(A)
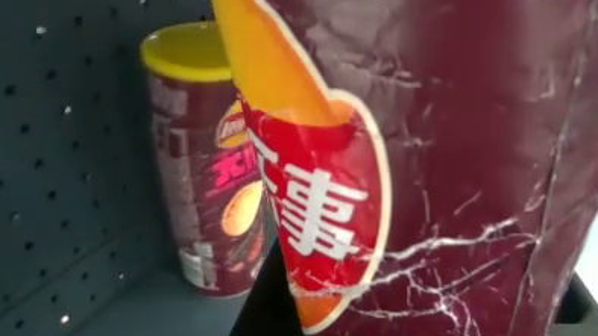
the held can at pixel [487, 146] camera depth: 5 cm
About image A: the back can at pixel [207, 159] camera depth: 35 cm
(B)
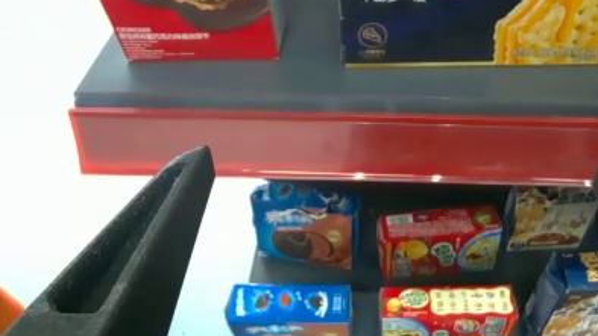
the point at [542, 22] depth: 27 cm
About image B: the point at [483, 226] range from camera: 57 cm
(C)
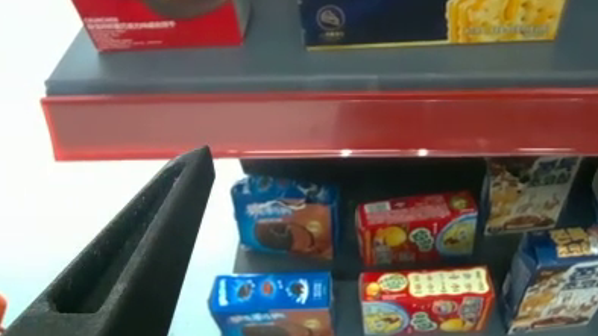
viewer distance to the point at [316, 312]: 55 cm
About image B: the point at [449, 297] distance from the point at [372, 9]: 37 cm
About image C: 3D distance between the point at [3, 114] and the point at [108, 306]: 183 cm
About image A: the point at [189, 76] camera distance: 31 cm
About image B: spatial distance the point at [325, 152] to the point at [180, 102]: 9 cm
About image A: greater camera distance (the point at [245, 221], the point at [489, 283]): the point at [245, 221]
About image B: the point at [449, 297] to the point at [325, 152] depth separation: 25 cm
